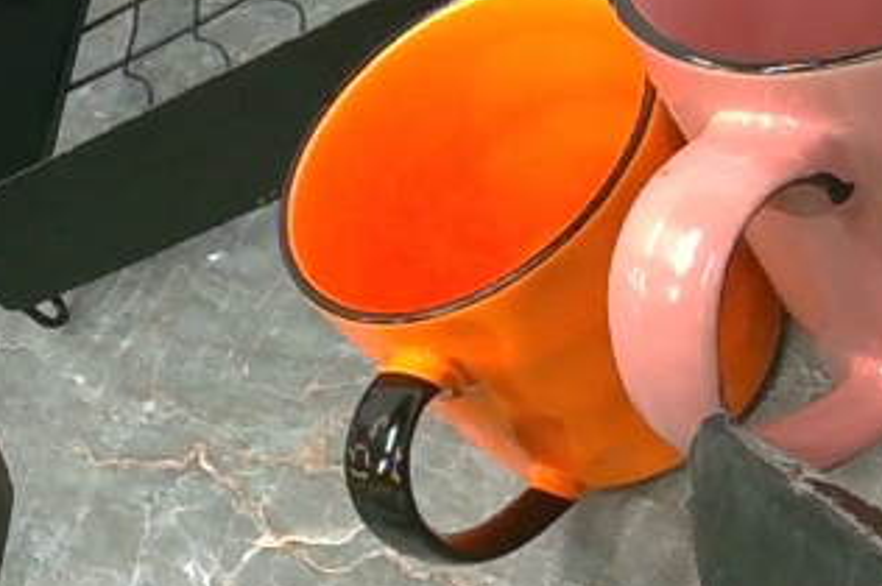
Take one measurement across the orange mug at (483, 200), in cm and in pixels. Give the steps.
Actual size ≈ 11.4 cm
Edge pixels: (433, 15), (568, 507)
Size in the image = √((568 − 433)² + (507 − 15)²) = 510 px
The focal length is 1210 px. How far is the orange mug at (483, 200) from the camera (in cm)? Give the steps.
Distance from the camera = focal length × actual size / size in the image = 1210 × 11.4 / 510 = 27.0 cm
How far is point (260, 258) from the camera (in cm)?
40.7
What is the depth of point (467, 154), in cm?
28.2
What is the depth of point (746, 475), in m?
0.128
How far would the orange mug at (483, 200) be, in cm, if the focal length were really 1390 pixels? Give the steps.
Distance from the camera = focal length × actual size / size in the image = 1390 × 11.4 / 510 = 31.1 cm
